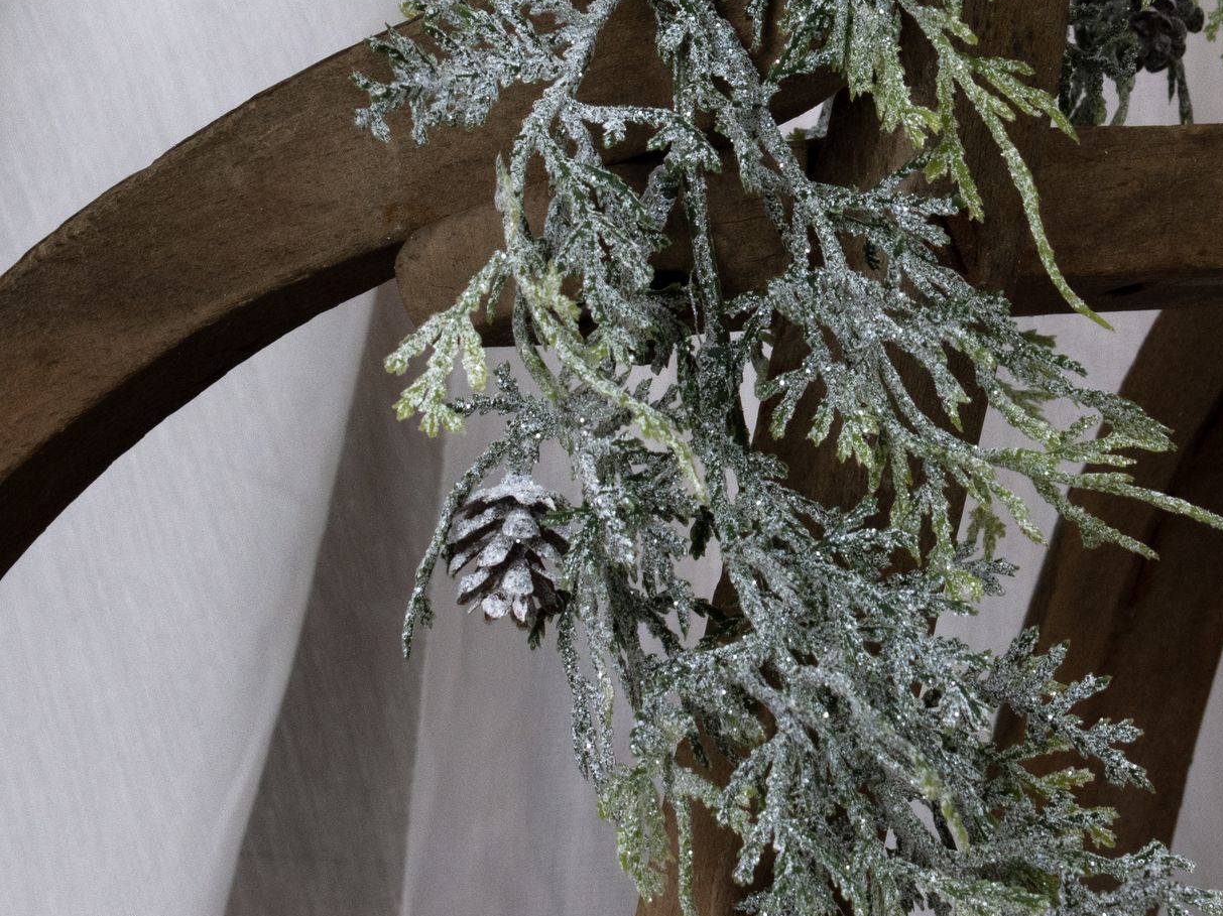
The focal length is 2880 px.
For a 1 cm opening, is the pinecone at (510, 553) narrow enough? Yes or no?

no

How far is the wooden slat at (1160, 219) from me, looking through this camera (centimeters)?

63.1 cm

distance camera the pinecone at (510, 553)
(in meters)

0.564 m

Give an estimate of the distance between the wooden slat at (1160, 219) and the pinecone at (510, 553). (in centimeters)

16.2 cm

